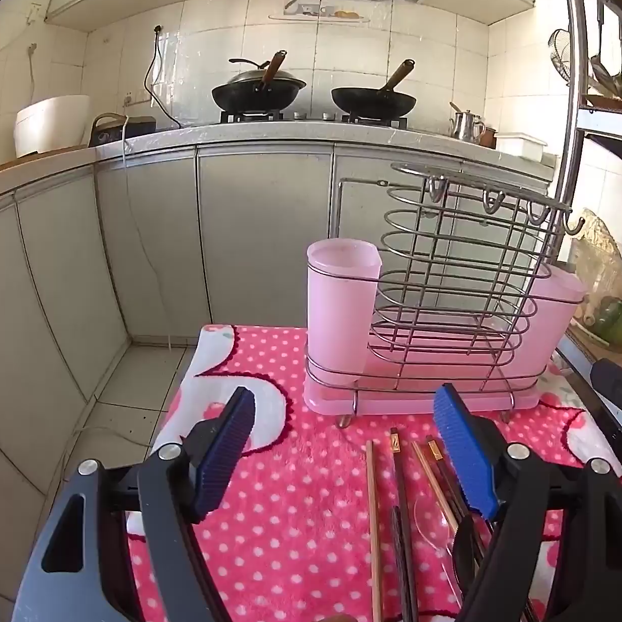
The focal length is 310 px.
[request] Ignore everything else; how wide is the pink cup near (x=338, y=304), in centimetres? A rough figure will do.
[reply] 5 centimetres
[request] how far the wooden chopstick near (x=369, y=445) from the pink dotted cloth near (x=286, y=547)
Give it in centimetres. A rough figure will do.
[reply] 13 centimetres
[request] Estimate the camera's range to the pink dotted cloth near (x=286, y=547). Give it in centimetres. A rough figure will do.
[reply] 18 centimetres
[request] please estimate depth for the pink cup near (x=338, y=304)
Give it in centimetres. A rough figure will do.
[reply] 25 centimetres
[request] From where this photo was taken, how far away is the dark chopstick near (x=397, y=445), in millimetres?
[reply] 273 millimetres
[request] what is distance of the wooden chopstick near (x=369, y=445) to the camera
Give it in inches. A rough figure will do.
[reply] 11 inches
